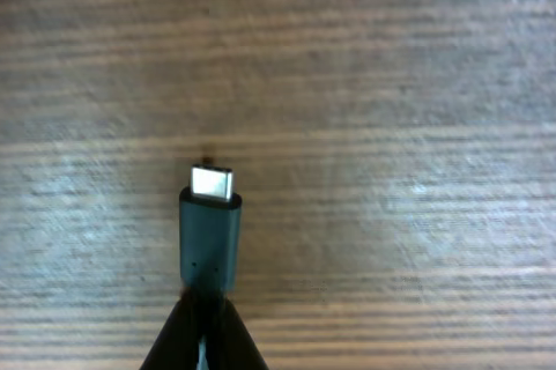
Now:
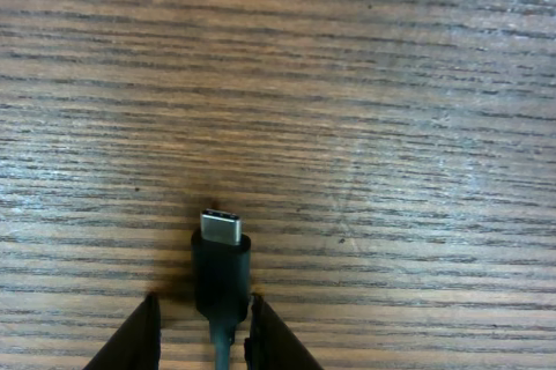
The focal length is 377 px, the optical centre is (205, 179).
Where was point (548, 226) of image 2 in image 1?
[516, 280]
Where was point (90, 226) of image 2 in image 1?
[109, 307]
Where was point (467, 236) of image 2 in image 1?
[441, 294]
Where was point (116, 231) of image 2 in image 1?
[130, 310]
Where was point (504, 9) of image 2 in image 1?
[424, 122]
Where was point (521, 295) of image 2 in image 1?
[509, 339]
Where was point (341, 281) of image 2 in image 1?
[332, 337]
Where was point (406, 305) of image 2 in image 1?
[398, 353]
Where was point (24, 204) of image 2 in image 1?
[55, 294]
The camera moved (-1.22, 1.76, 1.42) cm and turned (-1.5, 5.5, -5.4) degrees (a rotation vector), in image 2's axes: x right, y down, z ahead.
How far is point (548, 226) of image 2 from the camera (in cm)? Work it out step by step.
In image 1: (516, 280)
Lens distortion: small
With the camera's turn undone = (516, 280) rotated by (1.5, -5.5, 5.4) degrees = (448, 288)
Shift in x = 448 - 548 = -100 px
Pixels from centre = 448 - 205 = 243 px
Depth = (focal length * move right - pixels from centre * move ahead) / shift = (377 * (-1.22) - 243 * 1.42) / (-100) = (-459.94 - 345.06) / (-100) = -805 / (-100) = 8.1 cm
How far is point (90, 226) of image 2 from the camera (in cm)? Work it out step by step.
In image 1: (109, 307)
Lens distortion: small
With the camera's turn undone = (109, 307) rotated by (1.5, -5.5, 5.4) degrees = (59, 288)
Shift in y = 288 - 226 = 62 px
Pixels from centre = 288 - 179 = 109 px
Depth = (focal length * move down - pixels from centre * move ahead) / shift = (377 * 1.76 - 109 * 1.42) / 62 = (663.52 - 154.78) / 62 = 508.74 / 62 = 8.2 cm
